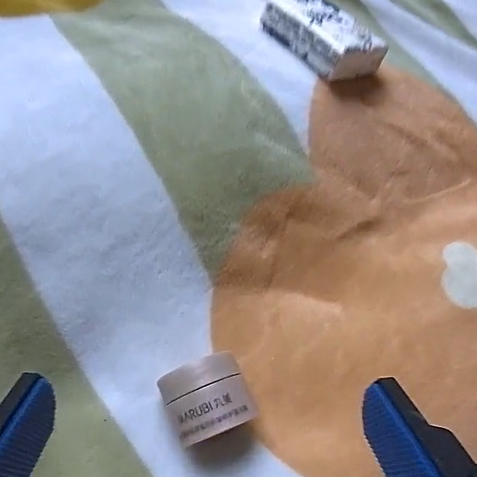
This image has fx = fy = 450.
If a grasp were aimed at the exact centre of this view, on which side of the gripper would the white tissue pack be, right or left?
=> Right.
After a top-bottom mirror of this image, would the white tissue pack sit in the left or right half?
=> Right.
